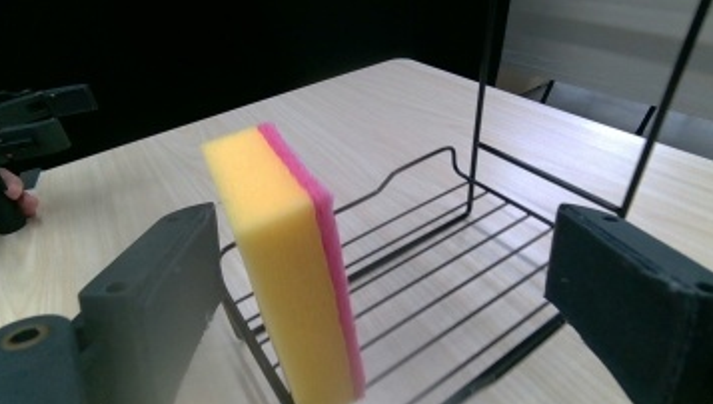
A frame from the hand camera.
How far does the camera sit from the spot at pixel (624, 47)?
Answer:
127.3 cm
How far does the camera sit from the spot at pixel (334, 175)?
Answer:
41.0 cm
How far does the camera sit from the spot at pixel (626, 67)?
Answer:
129.6 cm
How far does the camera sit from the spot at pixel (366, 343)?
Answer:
25.7 cm
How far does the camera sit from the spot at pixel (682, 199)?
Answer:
33.8 cm
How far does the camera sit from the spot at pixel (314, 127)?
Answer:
50.0 cm
